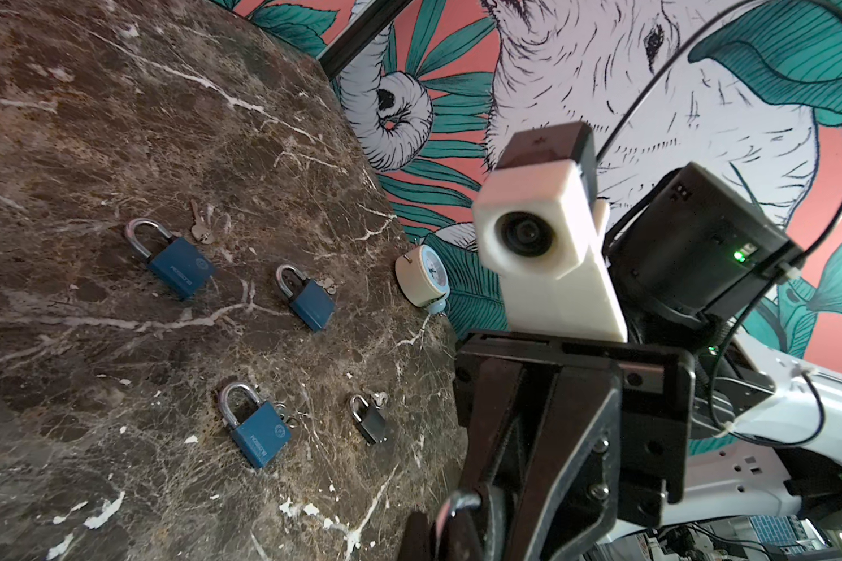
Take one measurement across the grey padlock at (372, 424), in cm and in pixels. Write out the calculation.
True size: about 5.8 cm
Edge pixels: (353, 396), (383, 441)
Apparent size = sqrt((383 - 353)^2 + (441 - 396)^2) = 54 px
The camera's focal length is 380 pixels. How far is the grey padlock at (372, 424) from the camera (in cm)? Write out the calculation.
Distance = focal length * true size / apparent size = 380 * 5.8 / 54 = 40.8 cm
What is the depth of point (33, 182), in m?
0.248
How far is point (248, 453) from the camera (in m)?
0.287
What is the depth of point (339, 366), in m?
0.419
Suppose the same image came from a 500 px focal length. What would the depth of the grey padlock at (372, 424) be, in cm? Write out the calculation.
Distance = focal length * true size / apparent size = 500 * 5.8 / 54 = 53.7 cm
